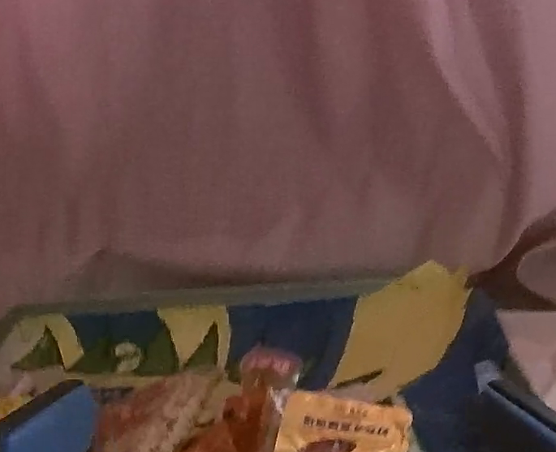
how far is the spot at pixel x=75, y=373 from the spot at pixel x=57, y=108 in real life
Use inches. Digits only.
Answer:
11.9
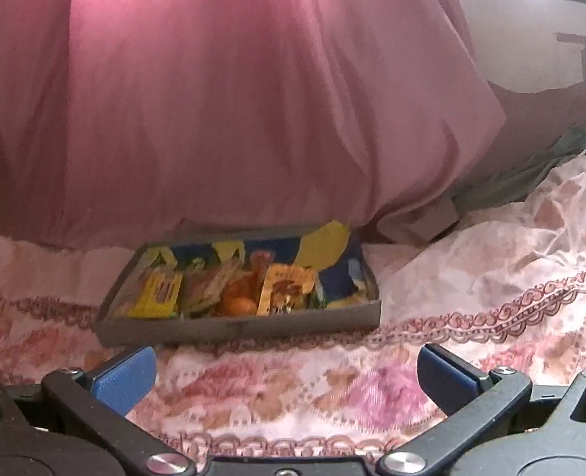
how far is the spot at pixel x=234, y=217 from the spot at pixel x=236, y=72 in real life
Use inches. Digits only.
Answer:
11.6
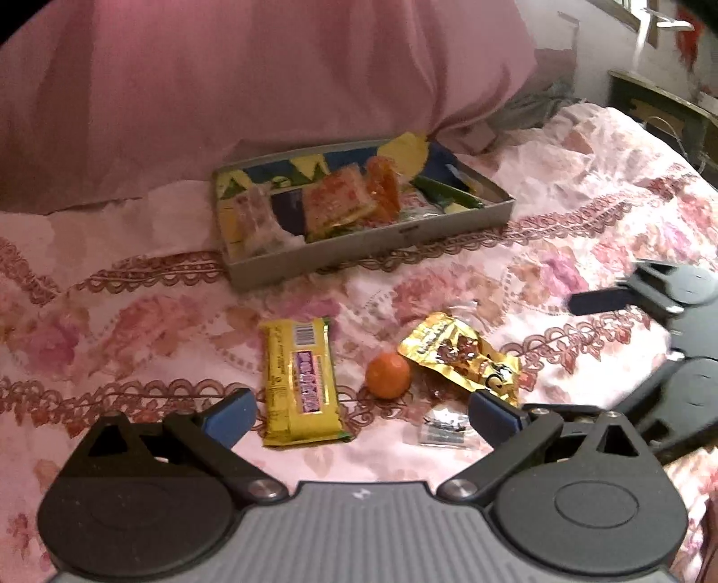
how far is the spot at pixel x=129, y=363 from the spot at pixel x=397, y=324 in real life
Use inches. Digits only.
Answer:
9.8
